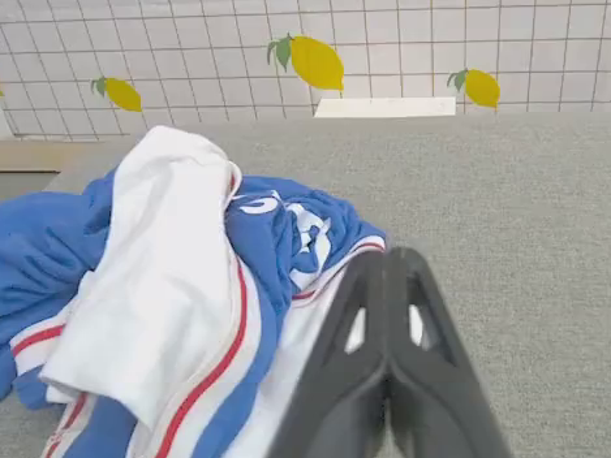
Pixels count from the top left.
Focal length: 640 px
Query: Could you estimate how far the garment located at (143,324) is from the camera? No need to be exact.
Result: 22 cm
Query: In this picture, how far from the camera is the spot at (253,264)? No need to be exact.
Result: 28 cm
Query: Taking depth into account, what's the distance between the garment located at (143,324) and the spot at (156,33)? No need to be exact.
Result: 87 cm
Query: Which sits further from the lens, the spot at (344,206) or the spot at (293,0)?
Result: The spot at (293,0)
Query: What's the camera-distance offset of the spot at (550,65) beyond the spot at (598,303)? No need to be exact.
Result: 63 cm
